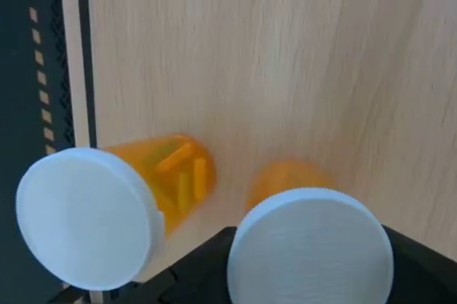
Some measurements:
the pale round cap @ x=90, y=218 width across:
4.2 centimetres
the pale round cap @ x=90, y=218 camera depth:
9.2 centimetres
